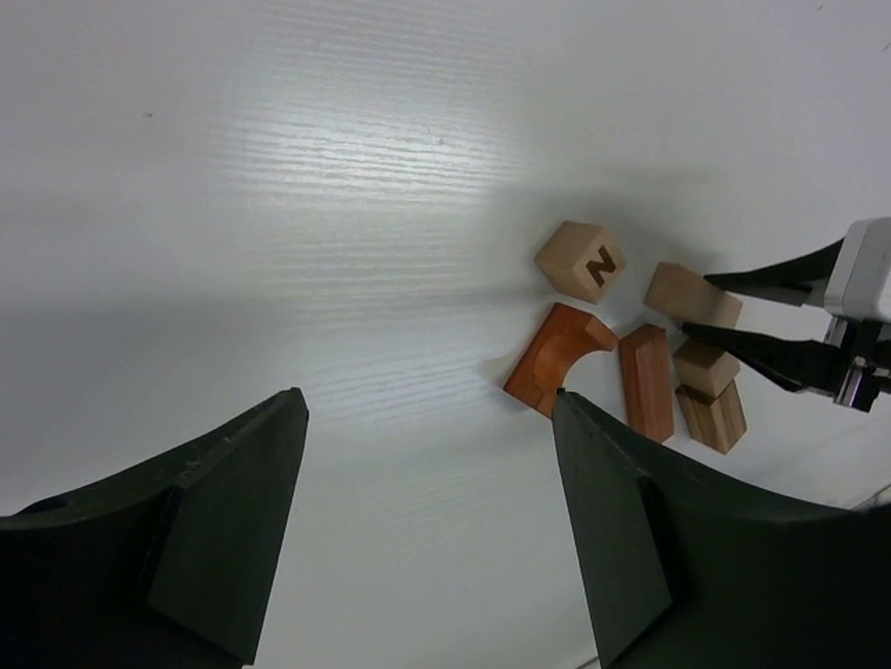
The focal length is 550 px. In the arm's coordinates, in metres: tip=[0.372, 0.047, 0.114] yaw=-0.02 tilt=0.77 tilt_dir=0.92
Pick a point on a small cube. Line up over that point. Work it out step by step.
Small cube: pixel (582, 261)
Spot straight below the gripper: (310, 320)
Offset right in the image: about 0.133 m
Offset up in the image: about 0.019 m
Image right, in the arm's axes = (cos(yaw), sin(yaw)) = (cos(-0.02), sin(-0.02)) = (1.000, -0.020)
Image up, in the arm's axes = (-sin(yaw), cos(yaw)) = (0.020, 1.000)
Move = offset right * image right + offset up * image up = 0.133 * (1.000, -0.020) + 0.019 * (0.020, 1.000) = (0.133, 0.016) m
Target = tip + move = (0.372, 0.047) + (0.133, 0.016) = (0.505, 0.063) m
Distance to move = sqrt(0.133^2 + 0.016^2) = 0.134 m
Lined up already (within 0.02 m)? 0.134 >= 0.02, so no
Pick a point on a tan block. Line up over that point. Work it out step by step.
Tan block: pixel (678, 293)
Spot straight below the gripper: (310, 320)
Offset right in the image: about 0.233 m
Offset up in the image: about -0.011 m (as if seen from straight overhead; perspective puts the point's pixel above the landing spot)
Image right, in the arm's axes = (cos(yaw), sin(yaw)) = (cos(-0.02), sin(-0.02)) = (1.000, -0.020)
Image up, in the arm's axes = (-sin(yaw), cos(yaw)) = (0.020, 1.000)
Move = offset right * image right + offset up * image up = 0.233 * (1.000, -0.020) + (-0.011) * (0.020, 1.000) = (0.233, -0.016) m
Target = tip + move = (0.372, 0.047) + (0.233, -0.016) = (0.605, 0.031) m
Distance to move = sqrt(0.233^2 + (-0.016)^2) = 0.234 m
Lined up already (within 0.02 m)? 0.234 >= 0.02, so no
